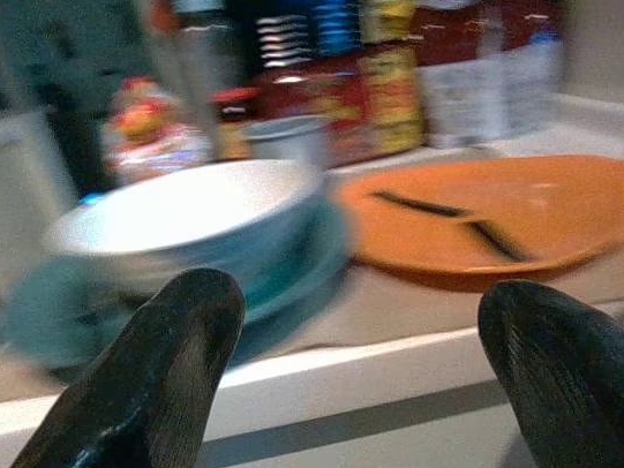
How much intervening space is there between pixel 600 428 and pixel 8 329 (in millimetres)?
293

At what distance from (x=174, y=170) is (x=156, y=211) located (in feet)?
0.69

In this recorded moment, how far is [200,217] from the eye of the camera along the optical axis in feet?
1.17

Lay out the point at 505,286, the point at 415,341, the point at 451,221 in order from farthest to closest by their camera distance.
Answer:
the point at 451,221
the point at 415,341
the point at 505,286

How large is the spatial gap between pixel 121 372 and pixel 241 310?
39 mm

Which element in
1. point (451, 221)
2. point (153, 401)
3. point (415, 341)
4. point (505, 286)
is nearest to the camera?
point (153, 401)

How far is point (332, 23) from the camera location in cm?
70.7

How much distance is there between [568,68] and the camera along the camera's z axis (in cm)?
54.2

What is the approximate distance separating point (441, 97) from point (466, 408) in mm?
380

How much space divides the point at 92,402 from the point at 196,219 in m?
0.30

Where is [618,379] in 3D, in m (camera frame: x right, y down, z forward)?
(0.041, 0.020, 0.062)

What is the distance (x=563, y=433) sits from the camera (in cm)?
7.1

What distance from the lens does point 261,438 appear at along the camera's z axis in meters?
0.27

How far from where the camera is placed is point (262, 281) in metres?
0.28

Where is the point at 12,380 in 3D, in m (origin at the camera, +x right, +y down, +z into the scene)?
(-0.172, 0.084, 0.268)

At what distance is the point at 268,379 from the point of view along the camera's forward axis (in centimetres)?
23.5

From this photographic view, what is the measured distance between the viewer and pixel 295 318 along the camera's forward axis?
274 mm

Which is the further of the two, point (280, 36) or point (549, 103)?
point (280, 36)

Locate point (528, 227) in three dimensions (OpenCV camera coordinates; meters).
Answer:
(0.147, -0.004, 0.315)

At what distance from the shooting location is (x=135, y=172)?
0.55 m

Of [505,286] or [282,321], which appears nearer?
[505,286]

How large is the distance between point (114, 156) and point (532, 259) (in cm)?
46.4
